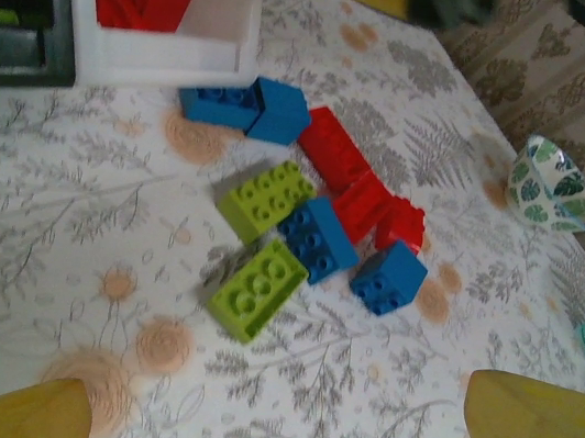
How far does the blue lego located at (312, 231) sit to either side of the jaws? Answer: Right by 2.5 centimetres
What's the remaining forward stroke to the blue lego located at (312, 231)? Answer: 17.4 centimetres
The lime green brick located at (258, 289) sideways from the fingers: how far? Answer: Left by 0.8 centimetres
How far does the blue brick located at (285, 118) sit to either side of the jaws? Answer: Right by 0.9 centimetres
